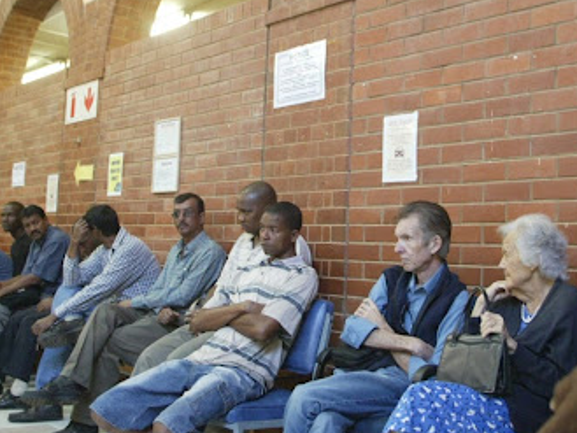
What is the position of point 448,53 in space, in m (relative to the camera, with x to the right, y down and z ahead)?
(0.76, -0.77, 3.66)

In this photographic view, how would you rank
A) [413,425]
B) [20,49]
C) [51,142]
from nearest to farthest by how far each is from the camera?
[413,425], [51,142], [20,49]

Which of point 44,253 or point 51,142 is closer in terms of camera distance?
point 44,253

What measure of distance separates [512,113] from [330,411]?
148 centimetres

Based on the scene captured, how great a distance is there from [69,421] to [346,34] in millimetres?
2834

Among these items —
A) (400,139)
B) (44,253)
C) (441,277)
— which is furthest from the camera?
(44,253)

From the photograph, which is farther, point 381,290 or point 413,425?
point 381,290

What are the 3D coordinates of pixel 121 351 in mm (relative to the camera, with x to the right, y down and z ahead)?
(-909, 734, 4467)

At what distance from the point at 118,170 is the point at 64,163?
1.06 metres

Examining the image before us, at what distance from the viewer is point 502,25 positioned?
341 centimetres

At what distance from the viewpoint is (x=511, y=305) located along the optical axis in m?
2.85

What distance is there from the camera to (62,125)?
730cm

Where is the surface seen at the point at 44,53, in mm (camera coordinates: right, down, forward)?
(-3483, -2354, 11409)

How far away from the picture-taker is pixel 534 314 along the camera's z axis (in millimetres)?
2717

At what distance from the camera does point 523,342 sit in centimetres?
257

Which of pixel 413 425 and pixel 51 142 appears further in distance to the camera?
pixel 51 142

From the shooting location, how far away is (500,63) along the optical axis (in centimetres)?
341

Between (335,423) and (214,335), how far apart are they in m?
0.96

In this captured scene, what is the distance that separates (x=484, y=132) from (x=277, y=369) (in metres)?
1.40

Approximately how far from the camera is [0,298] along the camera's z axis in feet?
19.5

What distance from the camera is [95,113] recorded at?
22.2 ft

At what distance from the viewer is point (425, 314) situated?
3.14 metres

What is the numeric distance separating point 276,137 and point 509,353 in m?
2.51
